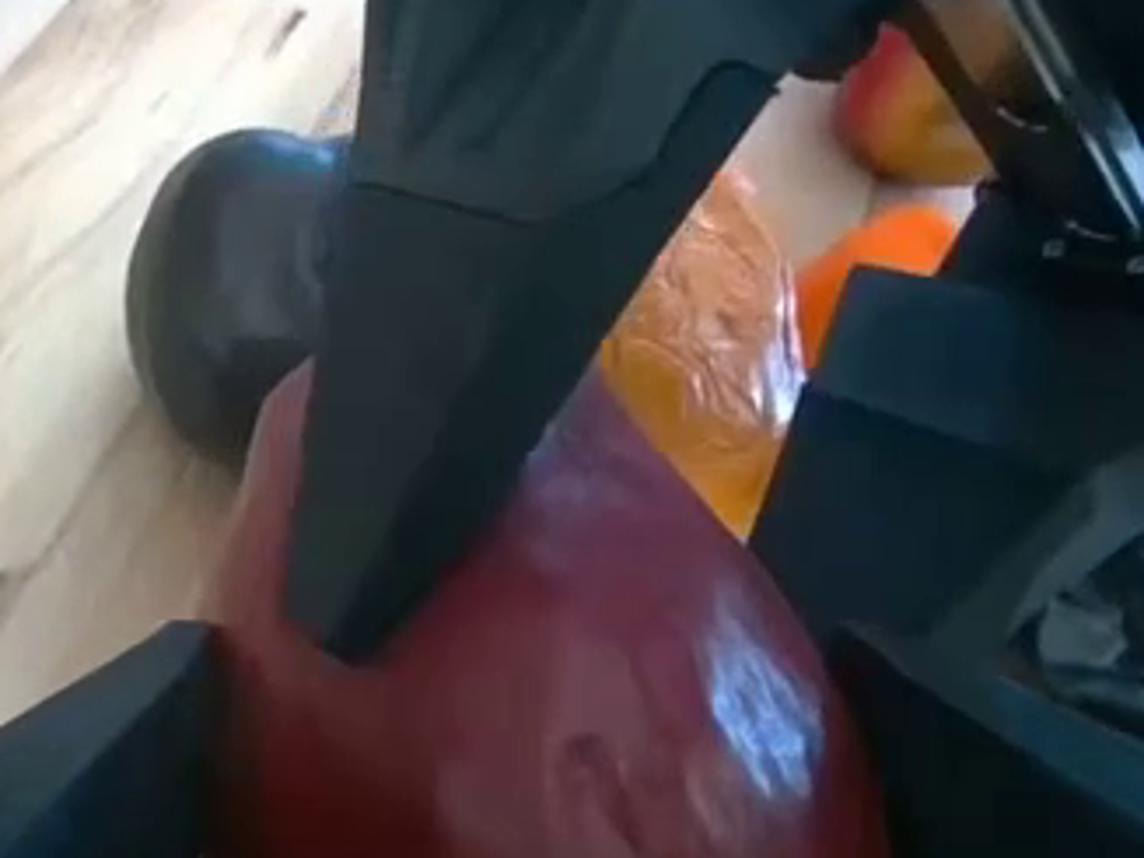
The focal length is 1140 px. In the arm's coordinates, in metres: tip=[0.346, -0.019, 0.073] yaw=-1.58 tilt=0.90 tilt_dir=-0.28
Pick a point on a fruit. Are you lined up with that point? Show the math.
Fruit: pixel (537, 751)
Going straight down, the gripper lands at: (545, 675)
Error right in the image ≈ -0.011 m
Error up in the image ≈ -0.014 m
Image right, in the arm's axes = (cos(yaw), sin(yaw)) = (cos(-1.58), sin(-1.58)) = (-0.009, -1.000)
Image up, in the arm's axes = (-sin(yaw), cos(yaw)) = (1.000, -0.009)
Move = error right × image right + error up × image up = -0.011 × (-0.009, -1.000) + (-0.014) × (1.000, -0.009) = (-0.014, 0.011) m
Goal = tip + move = (0.346, -0.019) + (-0.014, 0.011) = (0.332, -0.008) m
Distance to move = √((-0.014)² + 0.011²) = 0.018 m
Lined up (within 0.02 m)? 0.018 < 0.02, so yes
